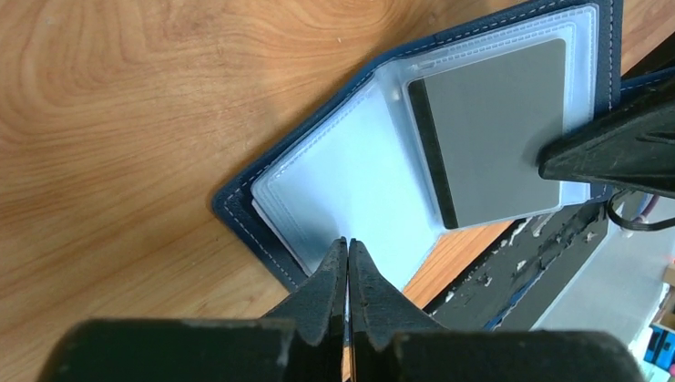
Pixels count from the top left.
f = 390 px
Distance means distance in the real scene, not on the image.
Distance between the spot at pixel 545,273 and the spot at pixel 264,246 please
From the spot at pixel 545,273 to the spot at pixel 264,246 it is 10.5 inches.
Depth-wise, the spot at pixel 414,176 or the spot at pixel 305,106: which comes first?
Between the spot at pixel 414,176 and the spot at pixel 305,106, the one that comes first in depth is the spot at pixel 305,106.
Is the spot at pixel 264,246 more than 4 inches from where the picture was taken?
yes
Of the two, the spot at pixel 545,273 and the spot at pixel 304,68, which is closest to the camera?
In the comparison between the spot at pixel 545,273 and the spot at pixel 304,68, the closer to the camera is the spot at pixel 304,68.
